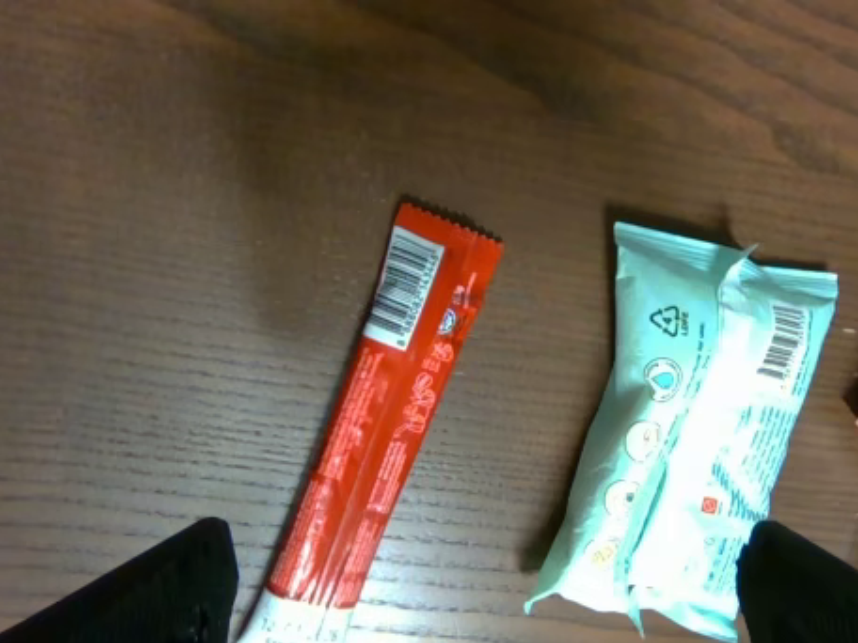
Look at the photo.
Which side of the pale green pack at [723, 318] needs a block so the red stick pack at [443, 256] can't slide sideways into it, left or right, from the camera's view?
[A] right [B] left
B
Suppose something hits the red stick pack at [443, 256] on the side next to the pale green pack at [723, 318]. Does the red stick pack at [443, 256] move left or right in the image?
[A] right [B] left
B
